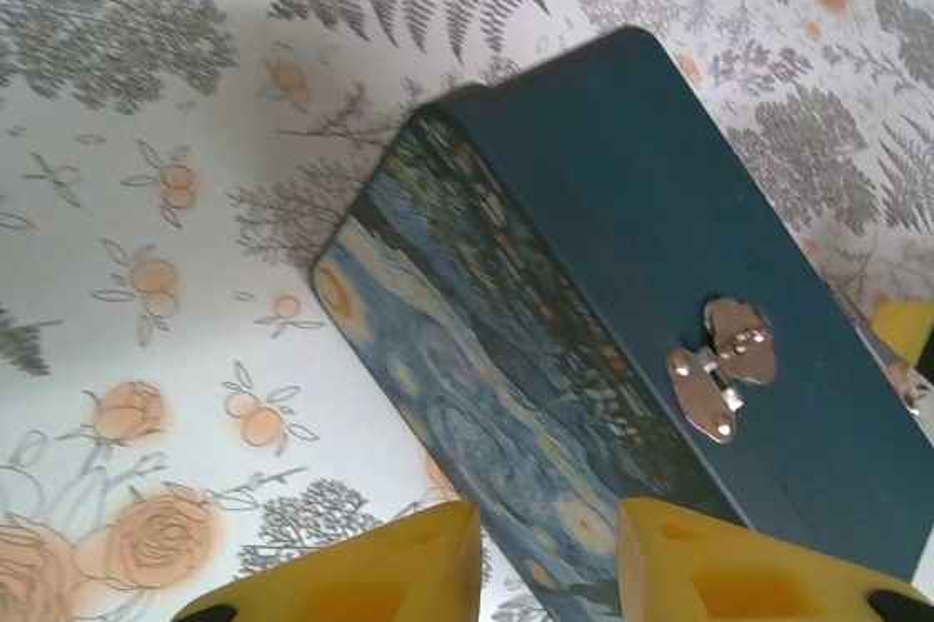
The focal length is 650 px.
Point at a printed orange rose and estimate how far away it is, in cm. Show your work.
Location: (157, 542)
Opposite edges: (143, 501), (148, 587)
Size in the image = √((148 − 143)² + (587 − 501)²) = 86 px
Actual size ≈ 2.5 cm
Depth = focal length × actual size ÷ size in the image = 650 × 2.5 ÷ 86 = 18.9 cm
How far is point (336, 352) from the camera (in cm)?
23.5
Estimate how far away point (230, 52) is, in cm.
24.9
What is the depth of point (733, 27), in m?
0.416
